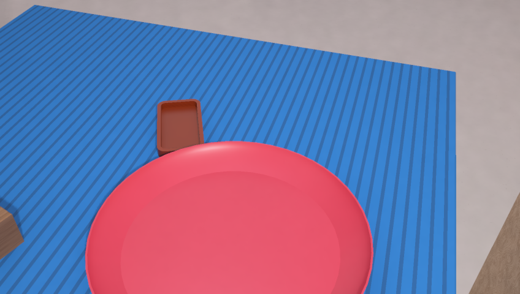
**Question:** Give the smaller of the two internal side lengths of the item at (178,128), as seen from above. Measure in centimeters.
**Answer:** 5

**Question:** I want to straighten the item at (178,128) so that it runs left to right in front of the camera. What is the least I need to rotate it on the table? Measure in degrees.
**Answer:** 82

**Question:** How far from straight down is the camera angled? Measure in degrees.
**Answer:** 49

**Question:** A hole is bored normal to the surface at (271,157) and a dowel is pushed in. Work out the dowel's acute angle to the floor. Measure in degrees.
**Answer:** 50

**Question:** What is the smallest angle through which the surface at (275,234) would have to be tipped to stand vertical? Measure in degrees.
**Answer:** 90

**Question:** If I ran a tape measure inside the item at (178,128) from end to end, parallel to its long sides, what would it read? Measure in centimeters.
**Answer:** 9

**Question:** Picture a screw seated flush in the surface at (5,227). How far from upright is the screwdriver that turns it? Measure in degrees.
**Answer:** 90

